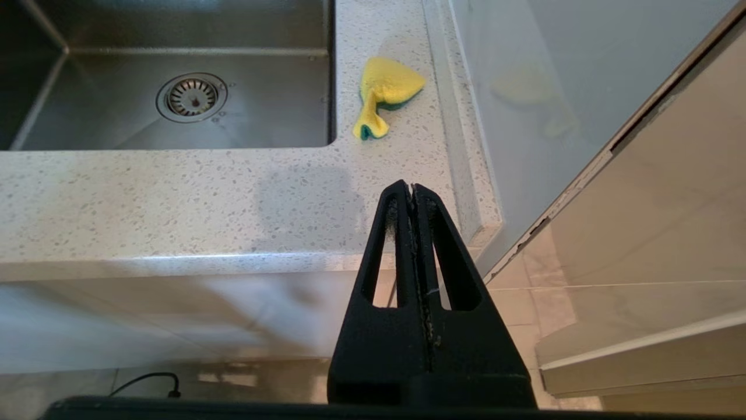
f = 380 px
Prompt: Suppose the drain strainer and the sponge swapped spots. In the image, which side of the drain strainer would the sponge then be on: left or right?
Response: Left

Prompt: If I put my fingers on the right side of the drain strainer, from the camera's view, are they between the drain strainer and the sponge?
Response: Yes

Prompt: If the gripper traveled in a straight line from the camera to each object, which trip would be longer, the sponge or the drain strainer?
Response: The drain strainer

